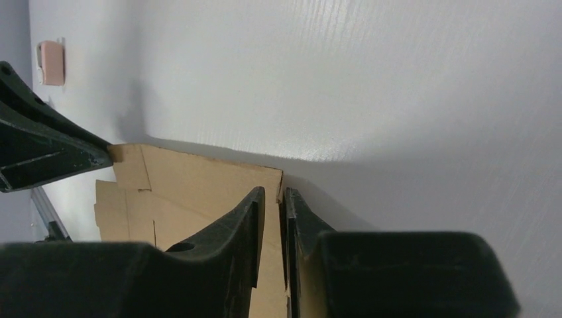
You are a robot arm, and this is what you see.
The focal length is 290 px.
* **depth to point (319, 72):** 5.8 inches
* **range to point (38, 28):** 19.8 inches
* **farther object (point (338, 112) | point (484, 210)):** point (338, 112)
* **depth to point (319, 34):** 5.7 inches
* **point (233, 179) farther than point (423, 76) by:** 2.9 inches
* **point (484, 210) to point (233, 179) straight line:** 5.4 inches
